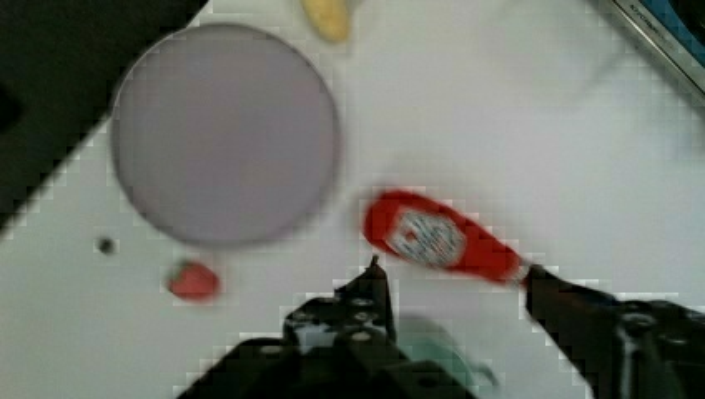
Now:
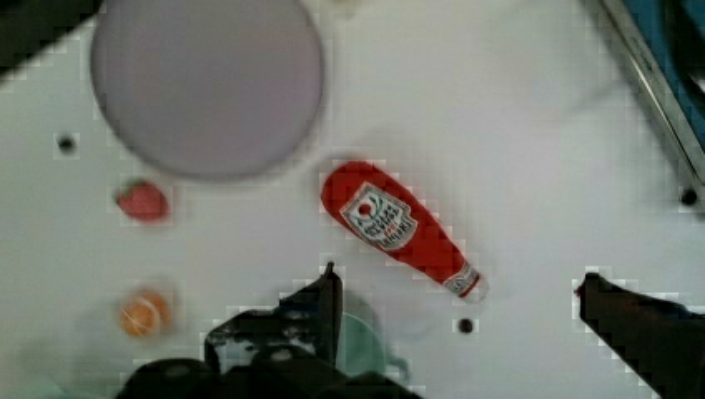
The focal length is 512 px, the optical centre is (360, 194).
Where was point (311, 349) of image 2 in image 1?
on the gripper
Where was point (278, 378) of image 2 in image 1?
on the gripper
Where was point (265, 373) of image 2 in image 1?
on the gripper
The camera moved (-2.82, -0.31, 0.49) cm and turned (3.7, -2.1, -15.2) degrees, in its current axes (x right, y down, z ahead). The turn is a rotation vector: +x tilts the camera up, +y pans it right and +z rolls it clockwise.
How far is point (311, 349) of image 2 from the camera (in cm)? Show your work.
In image 1: it moves with the camera, so can't triangulate
Estimated depth ≈ 11.1 cm
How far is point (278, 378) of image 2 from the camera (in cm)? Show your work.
In image 1: it moves with the camera, so can't triangulate
Estimated depth ≈ 9.5 cm
